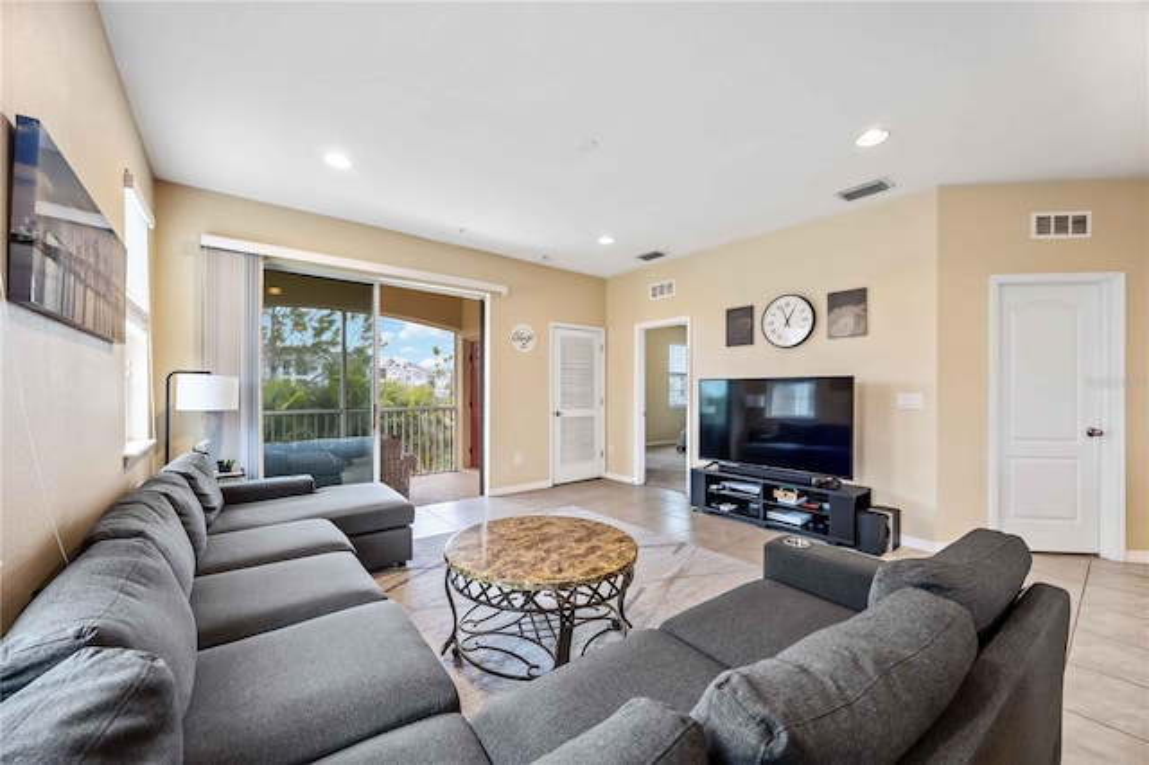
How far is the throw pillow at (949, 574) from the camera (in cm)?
114.3
